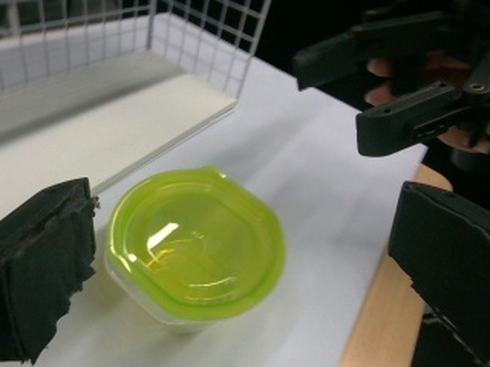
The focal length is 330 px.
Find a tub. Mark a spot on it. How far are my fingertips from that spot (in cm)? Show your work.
Where the fingertips would meet: pixel (241, 202), depth ≈ 11.2 cm
Tub: pixel (198, 246), depth ≈ 19.9 cm
Ahead = object depth - fingertip depth = 19.9 - 11.2 = 8.7 cm
Right of the fingertips ≈ -1.8 cm
Down from the fingertips ≈ 3.2 cm
Distance = √(ahead² + right² + down²) = √(8.7² + (-1.8)² + 3.2²) = 9.4 cm
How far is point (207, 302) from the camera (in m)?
0.170
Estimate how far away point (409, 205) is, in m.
0.083
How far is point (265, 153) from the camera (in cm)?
37.2
